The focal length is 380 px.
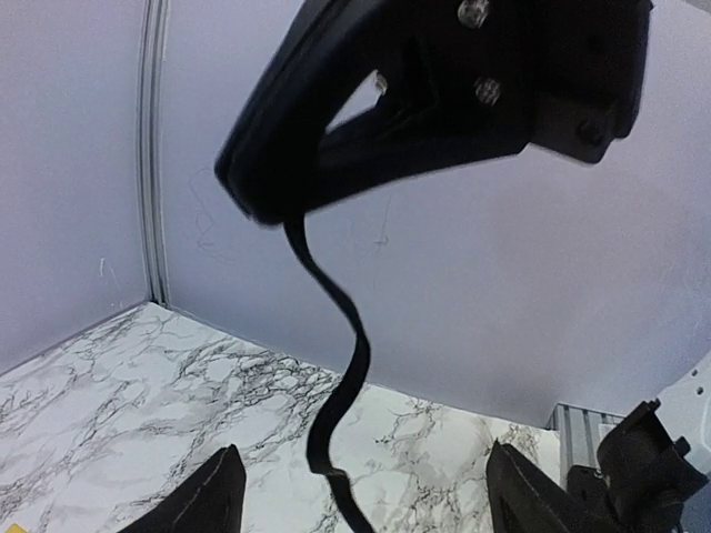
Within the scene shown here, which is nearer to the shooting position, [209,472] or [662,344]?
[209,472]

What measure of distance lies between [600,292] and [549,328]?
0.078 meters

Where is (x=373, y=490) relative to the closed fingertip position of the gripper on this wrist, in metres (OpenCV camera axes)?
(0.010, 0.152, 0.224)

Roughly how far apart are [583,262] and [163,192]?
66.6 cm

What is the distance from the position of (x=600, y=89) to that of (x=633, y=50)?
0.015 m

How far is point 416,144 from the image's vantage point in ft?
0.265

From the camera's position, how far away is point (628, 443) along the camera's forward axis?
211mm

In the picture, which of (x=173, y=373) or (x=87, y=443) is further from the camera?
(x=173, y=373)

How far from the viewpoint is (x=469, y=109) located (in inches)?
3.36

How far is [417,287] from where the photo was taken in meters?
0.476

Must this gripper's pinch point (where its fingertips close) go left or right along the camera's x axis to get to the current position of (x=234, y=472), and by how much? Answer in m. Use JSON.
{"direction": "left", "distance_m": 0.032}

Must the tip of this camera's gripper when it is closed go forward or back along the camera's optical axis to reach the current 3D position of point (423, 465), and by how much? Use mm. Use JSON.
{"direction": "forward", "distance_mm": 256}

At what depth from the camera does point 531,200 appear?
38.7 centimetres

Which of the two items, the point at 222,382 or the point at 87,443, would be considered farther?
the point at 222,382

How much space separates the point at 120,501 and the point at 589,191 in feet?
1.881

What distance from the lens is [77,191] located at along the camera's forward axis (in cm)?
47.1

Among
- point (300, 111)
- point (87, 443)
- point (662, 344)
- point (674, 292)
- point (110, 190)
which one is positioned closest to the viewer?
point (300, 111)

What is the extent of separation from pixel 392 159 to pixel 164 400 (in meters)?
0.439

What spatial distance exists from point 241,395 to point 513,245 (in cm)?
37.2

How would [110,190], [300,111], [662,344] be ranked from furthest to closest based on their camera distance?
[110,190] > [662,344] > [300,111]

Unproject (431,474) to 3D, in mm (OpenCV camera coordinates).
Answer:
(70, 202, 338)

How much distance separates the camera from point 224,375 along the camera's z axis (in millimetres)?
459

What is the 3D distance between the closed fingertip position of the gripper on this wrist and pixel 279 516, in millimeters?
257

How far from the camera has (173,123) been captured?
548 millimetres

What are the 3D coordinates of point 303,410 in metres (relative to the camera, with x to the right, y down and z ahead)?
(-0.069, 0.160, 0.418)

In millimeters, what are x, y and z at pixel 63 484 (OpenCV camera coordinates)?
(-295, 208, 248)

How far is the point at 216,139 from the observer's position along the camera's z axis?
525 mm
